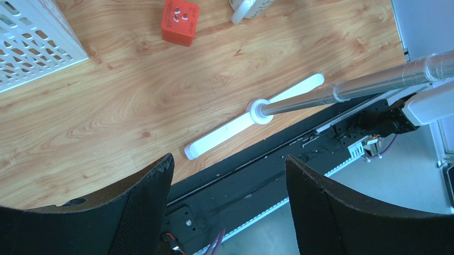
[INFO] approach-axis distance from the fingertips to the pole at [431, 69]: 0.073 metres.
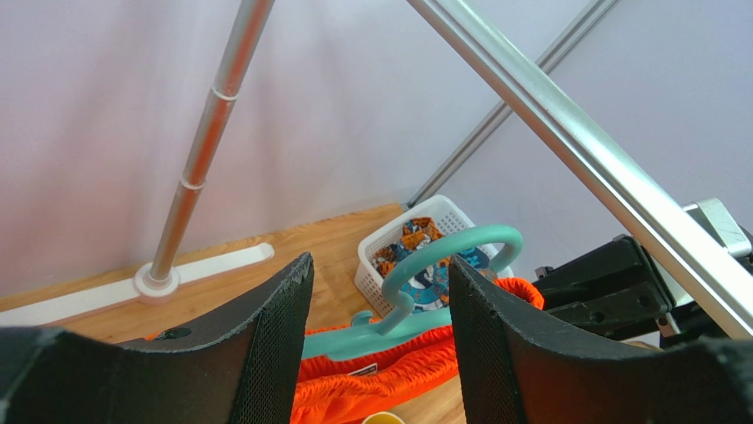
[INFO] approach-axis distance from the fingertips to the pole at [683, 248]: 0.006 metres.
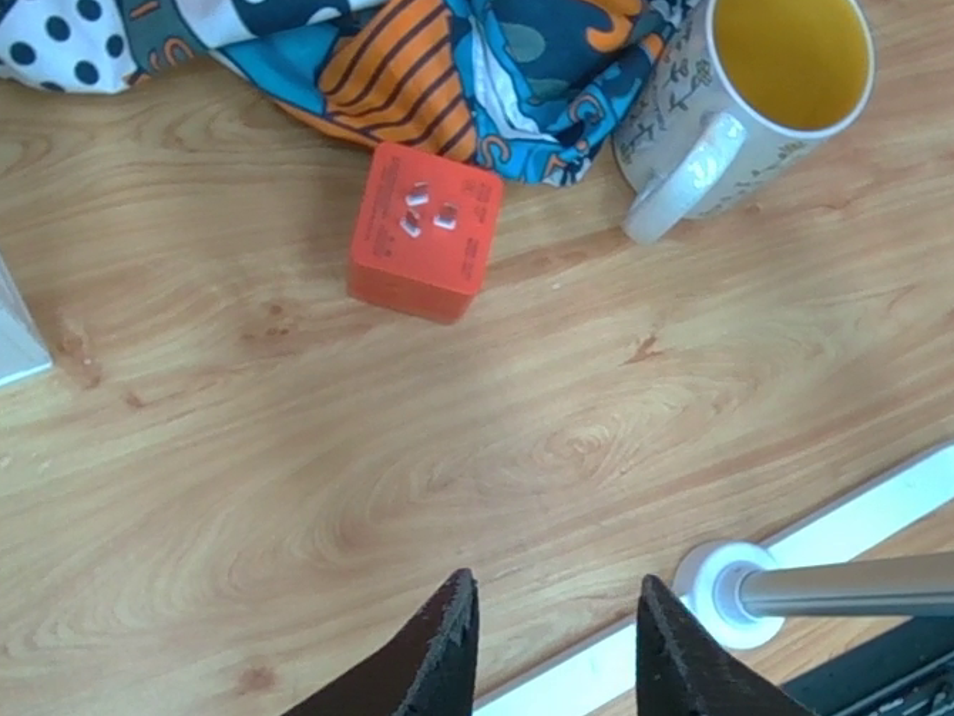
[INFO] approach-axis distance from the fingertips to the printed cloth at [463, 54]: 0.349 metres.
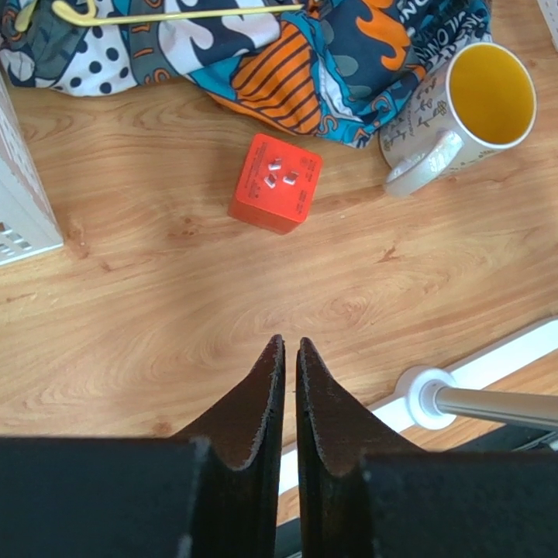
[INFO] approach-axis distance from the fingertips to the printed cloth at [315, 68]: 0.328 metres.
